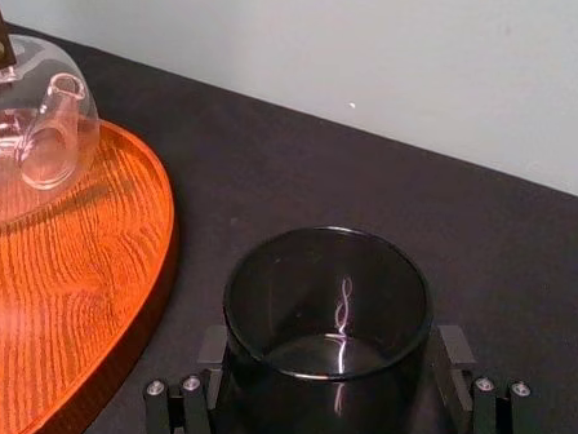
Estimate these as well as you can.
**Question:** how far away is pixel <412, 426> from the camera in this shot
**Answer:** 188 mm

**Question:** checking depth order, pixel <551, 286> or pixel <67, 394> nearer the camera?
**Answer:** Pixel <67, 394>

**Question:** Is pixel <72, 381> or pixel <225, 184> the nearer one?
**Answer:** Pixel <72, 381>

